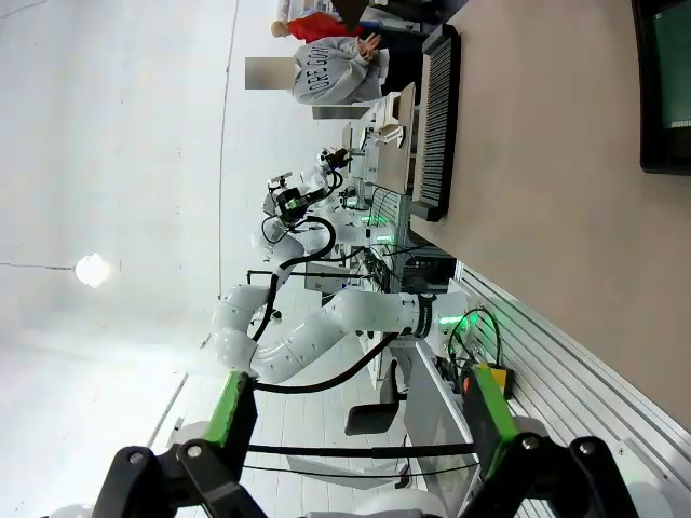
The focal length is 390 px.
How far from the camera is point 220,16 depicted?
4.215 metres

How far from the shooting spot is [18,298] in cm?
412.7

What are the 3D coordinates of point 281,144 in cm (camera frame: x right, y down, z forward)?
(-86.6, -162.4, 489.2)

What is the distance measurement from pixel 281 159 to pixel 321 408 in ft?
10.361

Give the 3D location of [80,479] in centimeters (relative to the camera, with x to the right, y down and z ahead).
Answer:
(-214.5, 170.7, 226.1)

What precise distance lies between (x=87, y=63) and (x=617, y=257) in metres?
6.128

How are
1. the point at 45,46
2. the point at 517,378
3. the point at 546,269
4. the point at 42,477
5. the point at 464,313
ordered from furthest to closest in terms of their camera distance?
the point at 45,46 → the point at 42,477 → the point at 464,313 → the point at 517,378 → the point at 546,269

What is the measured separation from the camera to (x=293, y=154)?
495.3 centimetres

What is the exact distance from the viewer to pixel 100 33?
397.0 cm

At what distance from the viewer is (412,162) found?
193.2 cm

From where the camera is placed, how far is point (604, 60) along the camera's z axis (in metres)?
0.330

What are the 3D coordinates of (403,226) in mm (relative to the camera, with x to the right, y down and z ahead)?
(310, -229, 2121)

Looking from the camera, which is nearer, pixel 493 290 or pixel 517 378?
pixel 517 378

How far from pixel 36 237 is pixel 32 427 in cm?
331.9

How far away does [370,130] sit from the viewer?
265.4 cm

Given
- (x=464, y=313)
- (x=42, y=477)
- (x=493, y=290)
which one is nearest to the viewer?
(x=493, y=290)

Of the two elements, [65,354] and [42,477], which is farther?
[65,354]

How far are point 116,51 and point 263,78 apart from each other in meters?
3.446

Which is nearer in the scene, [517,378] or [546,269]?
[546,269]

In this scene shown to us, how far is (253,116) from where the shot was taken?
472.3 cm

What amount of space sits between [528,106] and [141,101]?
209.91 inches

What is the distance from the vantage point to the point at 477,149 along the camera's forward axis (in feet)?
2.348

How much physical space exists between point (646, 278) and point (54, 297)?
6.636 m
